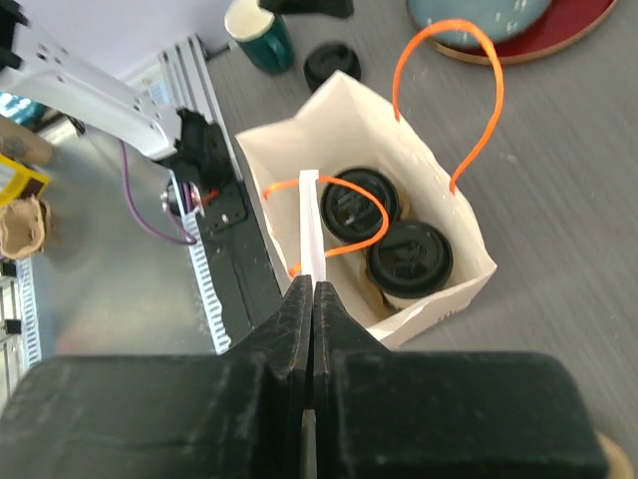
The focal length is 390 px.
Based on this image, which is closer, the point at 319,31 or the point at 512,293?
the point at 512,293

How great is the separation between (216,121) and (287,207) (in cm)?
41.8

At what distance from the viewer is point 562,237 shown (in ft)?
1.619

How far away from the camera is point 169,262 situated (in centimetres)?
66.2

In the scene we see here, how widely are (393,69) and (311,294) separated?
592 millimetres

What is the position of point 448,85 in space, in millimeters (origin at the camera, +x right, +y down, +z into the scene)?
(193, -233, 589)

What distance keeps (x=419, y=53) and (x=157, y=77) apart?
508mm

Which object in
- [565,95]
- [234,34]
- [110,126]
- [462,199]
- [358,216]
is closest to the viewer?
[462,199]

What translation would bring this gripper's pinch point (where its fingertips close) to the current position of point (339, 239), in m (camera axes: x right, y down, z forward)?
(0.024, -0.017, 0.301)

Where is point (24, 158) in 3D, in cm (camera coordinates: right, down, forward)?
(-59.3, -16.2, 77.3)

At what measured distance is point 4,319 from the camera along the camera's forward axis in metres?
0.710

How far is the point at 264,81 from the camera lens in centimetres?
69.5

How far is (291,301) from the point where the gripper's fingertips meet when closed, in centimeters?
3.9

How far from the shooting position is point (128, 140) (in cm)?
49.3

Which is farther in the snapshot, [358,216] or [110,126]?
[110,126]

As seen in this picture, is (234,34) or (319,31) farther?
(319,31)

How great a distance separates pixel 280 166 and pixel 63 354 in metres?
0.585

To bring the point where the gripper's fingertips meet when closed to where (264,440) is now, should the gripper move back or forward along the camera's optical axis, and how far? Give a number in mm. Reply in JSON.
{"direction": "back", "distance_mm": 106}

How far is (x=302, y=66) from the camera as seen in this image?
2.221ft

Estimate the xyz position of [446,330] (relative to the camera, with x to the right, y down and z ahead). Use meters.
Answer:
(0.164, 0.120, 0.509)

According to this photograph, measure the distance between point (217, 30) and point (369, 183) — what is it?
0.557 meters

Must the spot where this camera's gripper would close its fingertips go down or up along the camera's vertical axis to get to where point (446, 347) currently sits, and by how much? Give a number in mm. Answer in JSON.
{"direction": "down", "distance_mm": 123}

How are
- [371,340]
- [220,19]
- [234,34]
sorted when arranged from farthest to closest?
[220,19], [234,34], [371,340]

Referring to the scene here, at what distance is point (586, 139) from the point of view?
51.2cm

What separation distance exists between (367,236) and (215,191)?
32.5 centimetres

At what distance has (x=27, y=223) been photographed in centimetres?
73.6

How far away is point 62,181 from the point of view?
786mm
